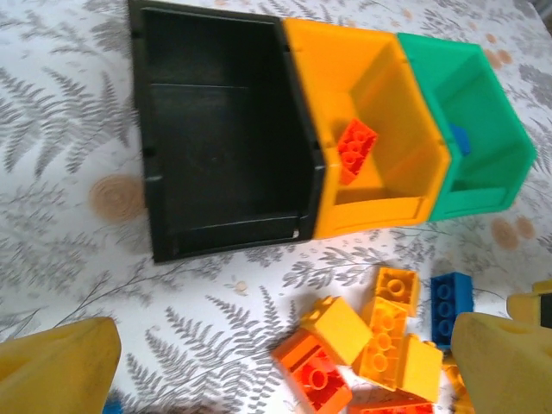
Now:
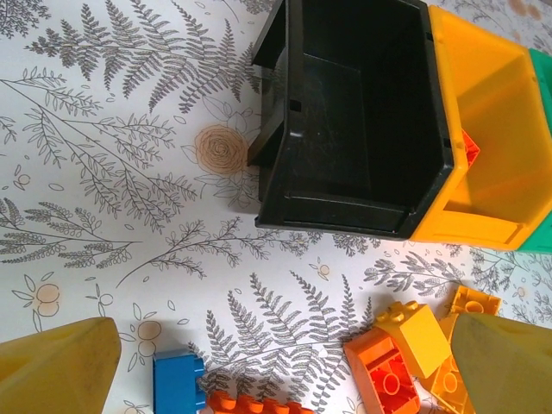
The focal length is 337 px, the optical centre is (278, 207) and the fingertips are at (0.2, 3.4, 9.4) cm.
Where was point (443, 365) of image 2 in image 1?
[369, 348]
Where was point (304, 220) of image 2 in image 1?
[199, 248]
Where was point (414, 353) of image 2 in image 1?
[333, 344]
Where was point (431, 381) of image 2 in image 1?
[357, 366]
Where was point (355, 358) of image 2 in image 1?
[280, 363]
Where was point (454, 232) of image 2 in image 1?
[356, 221]
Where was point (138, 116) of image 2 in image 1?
[26, 187]
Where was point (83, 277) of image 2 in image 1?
out of view
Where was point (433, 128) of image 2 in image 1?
[302, 135]
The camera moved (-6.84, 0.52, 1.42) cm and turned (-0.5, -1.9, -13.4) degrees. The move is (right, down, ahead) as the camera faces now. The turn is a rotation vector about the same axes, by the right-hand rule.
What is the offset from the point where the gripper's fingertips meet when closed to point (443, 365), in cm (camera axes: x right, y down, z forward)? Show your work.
Match in image 1: (369, 348)
Lens distortion: small
Without the rotation = (369, 348) rotated by (0.5, 1.9, 13.4) degrees = (346, 364)
Parallax in x = 346 − 443 = -97 px
Pixels from centre = 346 − 278 = 68 px
Depth = (focal length × move right − pixels from centre × move ahead) / parallax = (337 × (-6.84) − 68 × 1.42) / (-97) = (-2305.08 − 96.56) / (-97) = -2401.64 / (-97) = 24.8 cm
Right of the camera ≈ 12.3 cm
Down from the camera ≈ 11.8 cm
Offset = (right, down, depth) − fingertips = (12.3, 11.8, 24.8) − (0.2, 3.4, 9.4) = (12.1, 8.4, 15.4) cm
Is that point where the fingertips would close? no
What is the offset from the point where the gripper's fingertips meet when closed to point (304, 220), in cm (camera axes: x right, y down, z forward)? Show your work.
Match in image 1: (199, 248)
Lens distortion: small
Without the rotation = (199, 248) rotated by (0.5, 1.9, 13.4) degrees = (204, 227)
Parallax in x = 204 − 304 = -100 px
Pixels from centre = 204 − 278 = -74 px
Depth = (focal length × move right − pixels from centre × move ahead) / parallax = (337 × (-6.84) − (-74) × 1.42) / (-100) = (-2305.08 − (-105.08)) / (-100) = -2200 / (-100) = 22.0 cm
Right of the camera = (x − centre x) × depth / focal length = (304 − 278) × 22.0 / 337 = 1.7 cm
Down from the camera = (y − centre y) × depth / focal length = (220 − 207) × 22.0 / 337 = 0.8 cm
Offset = (right, down, depth) − fingertips = (1.7, 0.8, 22.0) − (0.2, 3.4, 9.4) = (1.5, -2.6, 12.6) cm
Is that point where the fingertips would close? no
